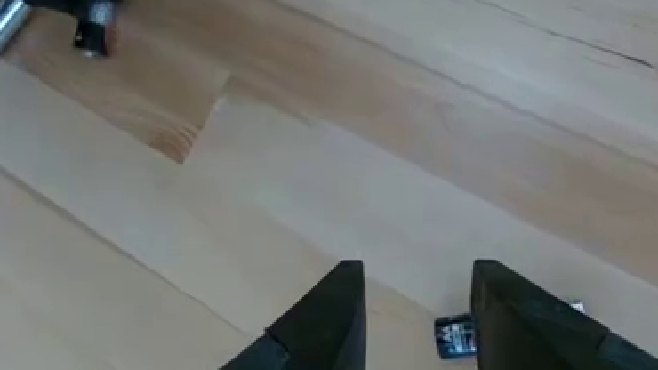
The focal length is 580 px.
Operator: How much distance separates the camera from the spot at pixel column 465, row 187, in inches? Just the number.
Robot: 8.1
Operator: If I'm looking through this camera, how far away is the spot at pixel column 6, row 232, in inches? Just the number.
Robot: 10.7
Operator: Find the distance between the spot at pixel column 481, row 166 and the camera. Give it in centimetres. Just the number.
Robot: 20.5
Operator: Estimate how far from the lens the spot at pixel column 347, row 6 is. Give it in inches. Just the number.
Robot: 9.1
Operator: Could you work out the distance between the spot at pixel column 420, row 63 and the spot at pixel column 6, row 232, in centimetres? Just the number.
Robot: 20.1
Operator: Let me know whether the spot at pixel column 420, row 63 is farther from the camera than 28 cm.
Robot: no
